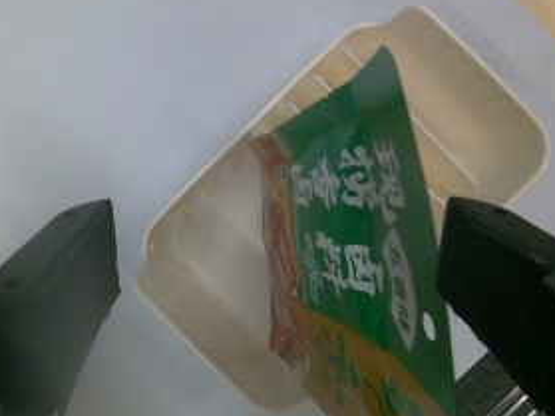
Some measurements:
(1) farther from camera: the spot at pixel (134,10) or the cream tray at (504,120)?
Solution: The spot at pixel (134,10)
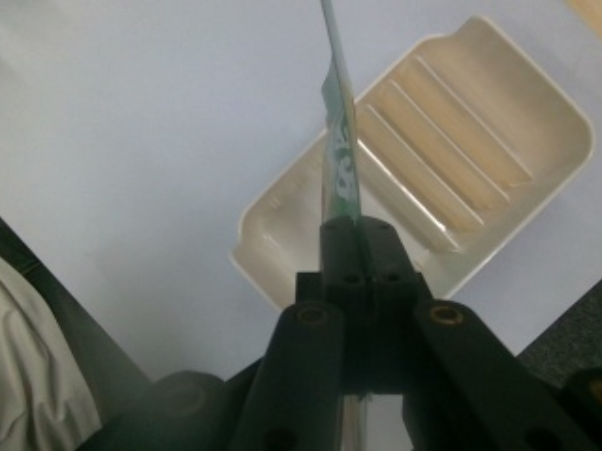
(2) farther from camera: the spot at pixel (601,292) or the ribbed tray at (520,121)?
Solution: The spot at pixel (601,292)
